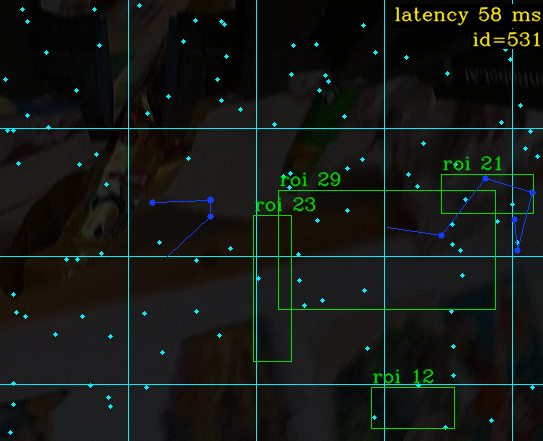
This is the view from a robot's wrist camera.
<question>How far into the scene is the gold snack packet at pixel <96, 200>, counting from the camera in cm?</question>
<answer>14.0 cm</answer>
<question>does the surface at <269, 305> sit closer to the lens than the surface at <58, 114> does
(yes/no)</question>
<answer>No</answer>
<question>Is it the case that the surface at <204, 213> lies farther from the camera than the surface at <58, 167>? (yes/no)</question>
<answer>Yes</answer>
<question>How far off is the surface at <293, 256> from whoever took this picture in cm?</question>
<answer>79.5 cm</answer>
